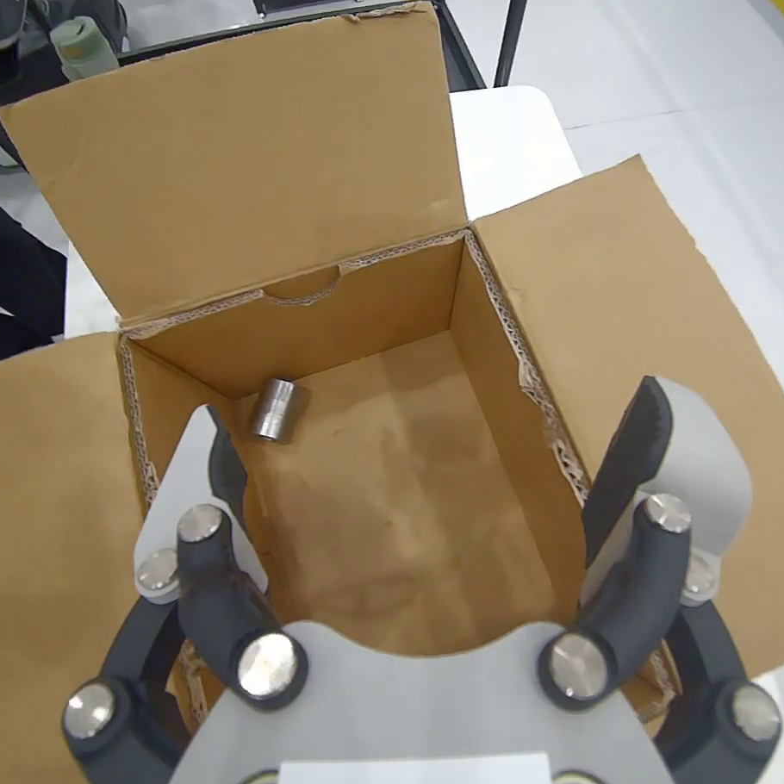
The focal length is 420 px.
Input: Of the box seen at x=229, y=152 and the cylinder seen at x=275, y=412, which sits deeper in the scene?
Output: the cylinder
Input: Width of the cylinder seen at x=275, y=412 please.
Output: 37 millimeters
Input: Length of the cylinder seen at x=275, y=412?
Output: 54 millimeters
